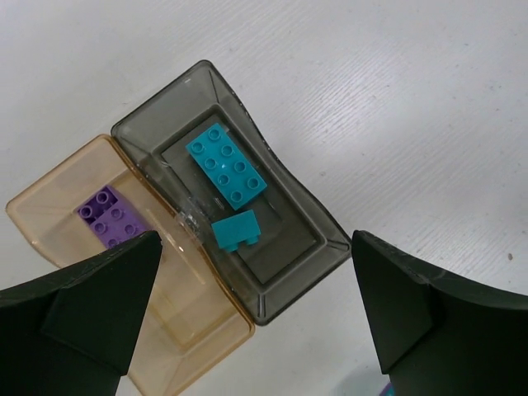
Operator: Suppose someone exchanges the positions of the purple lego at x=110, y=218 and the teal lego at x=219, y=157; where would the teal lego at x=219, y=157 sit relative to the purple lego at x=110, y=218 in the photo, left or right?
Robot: left
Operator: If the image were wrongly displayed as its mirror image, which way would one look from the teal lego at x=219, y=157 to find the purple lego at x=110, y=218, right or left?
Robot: right
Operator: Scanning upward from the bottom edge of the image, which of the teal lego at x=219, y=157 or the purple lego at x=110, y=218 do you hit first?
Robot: the purple lego
